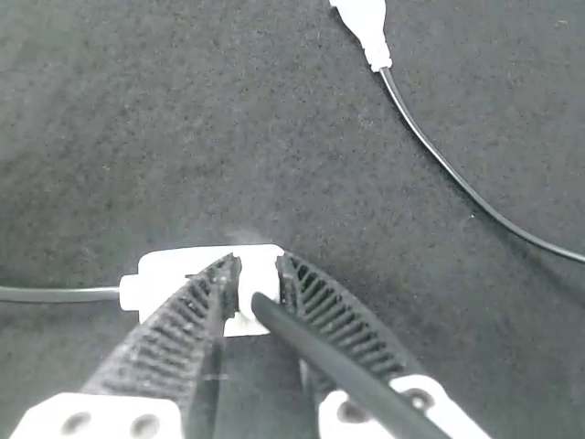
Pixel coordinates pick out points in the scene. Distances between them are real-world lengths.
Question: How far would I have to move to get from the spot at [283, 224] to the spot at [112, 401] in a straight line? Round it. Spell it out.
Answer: Ten centimetres

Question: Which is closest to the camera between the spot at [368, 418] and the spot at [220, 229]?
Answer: The spot at [368, 418]

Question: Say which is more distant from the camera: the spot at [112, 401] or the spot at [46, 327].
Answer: The spot at [46, 327]

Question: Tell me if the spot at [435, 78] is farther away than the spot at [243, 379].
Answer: Yes

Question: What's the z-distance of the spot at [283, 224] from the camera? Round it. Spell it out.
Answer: Sixteen centimetres

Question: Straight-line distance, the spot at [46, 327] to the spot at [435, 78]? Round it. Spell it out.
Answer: Eighteen centimetres

